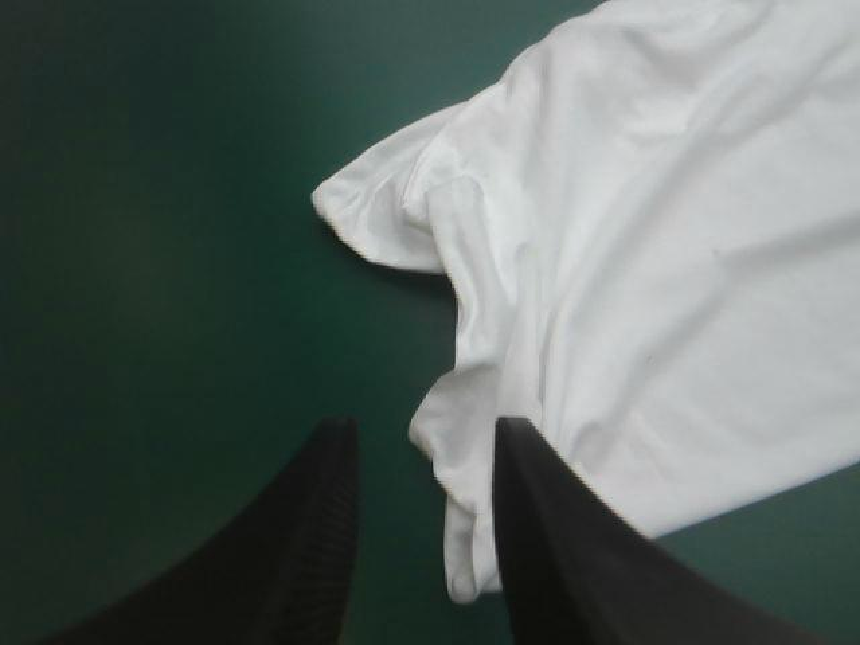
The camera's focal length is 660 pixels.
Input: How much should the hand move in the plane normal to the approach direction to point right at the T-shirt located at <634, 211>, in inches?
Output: Right by 5.1in; down by 1.1in.
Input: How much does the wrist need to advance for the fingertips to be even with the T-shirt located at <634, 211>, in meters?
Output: 0.295m.
